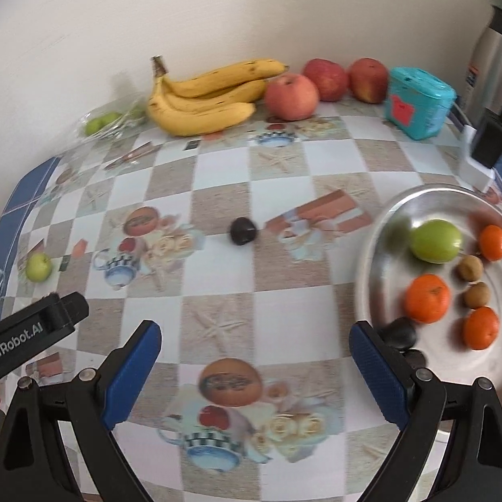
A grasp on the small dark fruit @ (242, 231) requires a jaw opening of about 25 mm.
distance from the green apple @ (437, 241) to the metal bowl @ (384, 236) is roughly 50 mm
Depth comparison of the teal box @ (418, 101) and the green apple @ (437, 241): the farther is the teal box.
